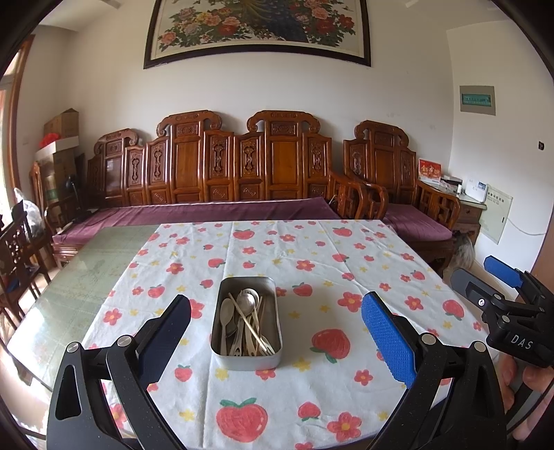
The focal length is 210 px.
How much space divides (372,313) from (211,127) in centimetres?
157.6

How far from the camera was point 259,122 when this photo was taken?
137.1cm

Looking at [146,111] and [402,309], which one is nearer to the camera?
[402,309]

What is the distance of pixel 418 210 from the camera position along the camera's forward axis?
1406 mm

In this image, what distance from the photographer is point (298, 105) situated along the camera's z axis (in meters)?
1.346

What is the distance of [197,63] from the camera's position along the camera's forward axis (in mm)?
1126

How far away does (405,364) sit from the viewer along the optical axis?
61 mm

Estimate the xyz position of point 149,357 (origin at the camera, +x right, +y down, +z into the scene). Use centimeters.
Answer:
(-5.1, 4.9, 6.3)

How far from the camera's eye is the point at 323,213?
4.156 ft

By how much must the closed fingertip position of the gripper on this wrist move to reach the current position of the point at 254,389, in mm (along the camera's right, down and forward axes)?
(-37, 224, 157)

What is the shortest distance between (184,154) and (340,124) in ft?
3.906

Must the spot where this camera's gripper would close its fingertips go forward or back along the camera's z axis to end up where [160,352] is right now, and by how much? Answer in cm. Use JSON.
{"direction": "back", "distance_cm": 5.8}

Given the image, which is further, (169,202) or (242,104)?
(169,202)

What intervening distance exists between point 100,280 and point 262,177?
1203 millimetres

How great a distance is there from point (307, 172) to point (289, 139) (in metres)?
0.276

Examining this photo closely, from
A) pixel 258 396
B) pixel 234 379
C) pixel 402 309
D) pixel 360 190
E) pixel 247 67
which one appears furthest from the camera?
pixel 247 67

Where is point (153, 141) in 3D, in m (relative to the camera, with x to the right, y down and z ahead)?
(-0.943, -0.725, 1.323)

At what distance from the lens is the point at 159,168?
54.34 inches

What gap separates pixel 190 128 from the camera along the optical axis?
1.321m

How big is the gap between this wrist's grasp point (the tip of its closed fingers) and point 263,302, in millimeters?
367

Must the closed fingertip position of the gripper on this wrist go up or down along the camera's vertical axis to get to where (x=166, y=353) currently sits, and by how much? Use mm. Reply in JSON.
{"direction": "down", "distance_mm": 20}

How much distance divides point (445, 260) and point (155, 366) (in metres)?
1.645

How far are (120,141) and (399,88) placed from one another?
238.0 cm

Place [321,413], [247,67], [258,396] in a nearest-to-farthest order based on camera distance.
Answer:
1. [321,413]
2. [258,396]
3. [247,67]

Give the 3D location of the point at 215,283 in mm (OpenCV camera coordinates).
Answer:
(-162, 126, 537)

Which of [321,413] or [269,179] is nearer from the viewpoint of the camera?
[321,413]

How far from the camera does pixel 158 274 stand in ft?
1.803
